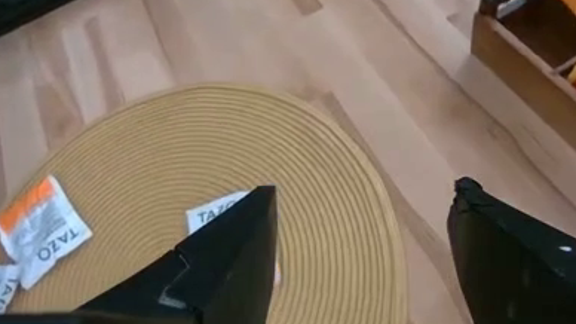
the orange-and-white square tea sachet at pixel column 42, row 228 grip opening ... 7 centimeters
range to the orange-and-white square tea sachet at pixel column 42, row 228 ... 41 centimeters
